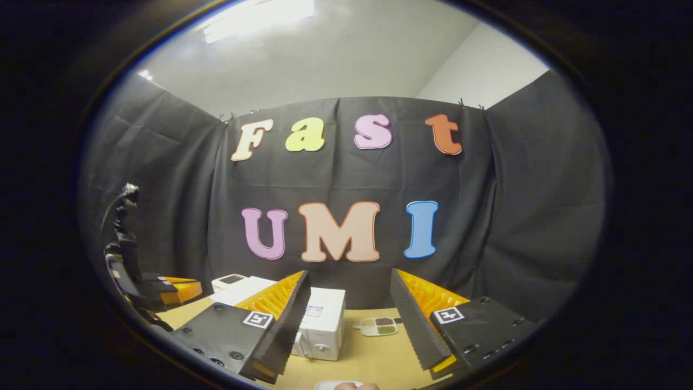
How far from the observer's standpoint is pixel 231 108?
5.726 feet

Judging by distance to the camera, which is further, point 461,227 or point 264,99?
point 264,99

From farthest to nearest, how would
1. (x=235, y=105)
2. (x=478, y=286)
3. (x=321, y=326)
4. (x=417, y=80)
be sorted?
1. (x=235, y=105)
2. (x=417, y=80)
3. (x=478, y=286)
4. (x=321, y=326)

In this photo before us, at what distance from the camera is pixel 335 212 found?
0.78m

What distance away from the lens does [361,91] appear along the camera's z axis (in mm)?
1866

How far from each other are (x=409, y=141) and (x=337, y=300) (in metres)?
0.85

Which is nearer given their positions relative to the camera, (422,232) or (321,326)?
(321,326)

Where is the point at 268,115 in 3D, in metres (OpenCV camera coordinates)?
(-0.498, -0.599, 0.903)

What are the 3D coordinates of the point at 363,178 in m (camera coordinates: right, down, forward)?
(0.073, -0.106, 0.788)

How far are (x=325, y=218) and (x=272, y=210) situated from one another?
10.76 inches

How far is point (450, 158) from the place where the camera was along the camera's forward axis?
761mm

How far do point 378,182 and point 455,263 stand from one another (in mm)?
648

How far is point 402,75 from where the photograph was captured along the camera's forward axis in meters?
1.48

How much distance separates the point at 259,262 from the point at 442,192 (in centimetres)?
101.3

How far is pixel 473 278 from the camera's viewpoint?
0.71 m

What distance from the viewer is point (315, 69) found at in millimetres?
1417

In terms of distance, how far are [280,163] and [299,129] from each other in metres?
0.24

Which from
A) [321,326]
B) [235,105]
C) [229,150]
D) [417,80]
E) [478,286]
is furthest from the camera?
[235,105]

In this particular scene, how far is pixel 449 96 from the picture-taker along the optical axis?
46.74 inches

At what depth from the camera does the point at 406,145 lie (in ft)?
2.57

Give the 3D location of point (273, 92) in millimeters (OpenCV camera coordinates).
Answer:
(-946, -1546, 1689)

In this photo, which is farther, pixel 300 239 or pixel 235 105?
pixel 235 105

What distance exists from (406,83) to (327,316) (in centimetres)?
250.3
